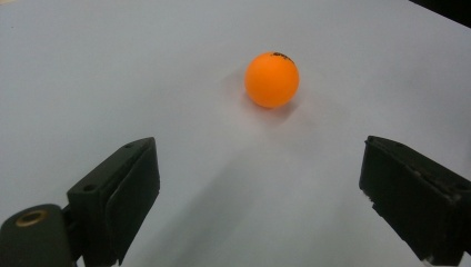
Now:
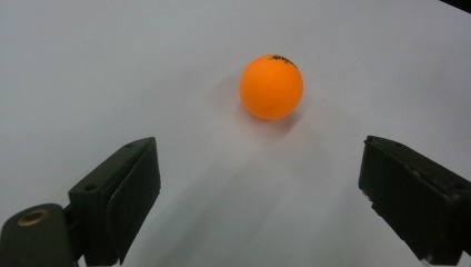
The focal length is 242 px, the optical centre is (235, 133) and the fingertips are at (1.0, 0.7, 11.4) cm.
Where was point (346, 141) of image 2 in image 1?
[337, 128]
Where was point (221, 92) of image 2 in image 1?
[228, 86]
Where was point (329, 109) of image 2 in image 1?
[322, 100]
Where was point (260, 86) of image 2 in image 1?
[263, 79]
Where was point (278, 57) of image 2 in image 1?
[278, 54]
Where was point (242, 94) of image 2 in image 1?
[247, 86]
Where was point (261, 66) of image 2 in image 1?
[264, 61]
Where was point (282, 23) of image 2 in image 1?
[281, 25]
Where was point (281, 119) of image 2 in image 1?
[281, 107]
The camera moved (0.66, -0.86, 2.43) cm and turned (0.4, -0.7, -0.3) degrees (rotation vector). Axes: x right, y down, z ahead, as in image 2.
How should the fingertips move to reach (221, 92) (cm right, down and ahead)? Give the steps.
Match in image 1: (228, 86)
Lens distortion: small
With the camera's turn undone = (228, 86) rotated by (-0.4, 0.7, 0.3) degrees = (231, 88)
Parallax in x = 231 − 221 = 10 px
Pixels from centre = 231 − 235 = -4 px
Depth = (focal length × move right − pixels from centre × move ahead) / parallax = (242 × 0.66 − (-4) × 2.43) / 10 = (159.72 − (-9.72)) / 10 = 169.44 / 10 = 16.9 cm
Right of the camera = (x − centre x) × depth / focal length = (221 − 235) × 16.9 / 242 = -1.0 cm
Down from the camera = (y − centre y) × depth / focal length = (92 − 133) × 16.9 / 242 = -2.9 cm
From the fingertips = (right, down, depth) − fingertips = (-1.0, -2.9, 16.9) − (1.0, 0.7, 11.4) = (-2.0, -3.6, 5.5) cm
Between the fingers? no
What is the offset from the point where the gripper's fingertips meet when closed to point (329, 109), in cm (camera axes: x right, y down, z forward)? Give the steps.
Match in image 1: (322, 100)
Lens distortion: small
With the camera's turn undone = (322, 100) rotated by (-0.4, 0.7, 0.3) degrees = (325, 102)
Parallax in y = 102 − 109 = -7 px, too small to triangulate
Estimated depth ≈ 17.7 cm
Right of the camera = (x − centre x) × depth / focal length = (329 − 235) × 17.7 / 242 = 6.9 cm
Down from the camera = (y − centre y) × depth / focal length = (109 − 133) × 17.7 / 242 = -1.8 cm
From the fingertips = (right, down, depth) − fingertips = (6.9, -1.8, 17.7) − (1.0, 0.7, 11.4) = (5.9, -2.5, 6.3) cm
Between the fingers? no
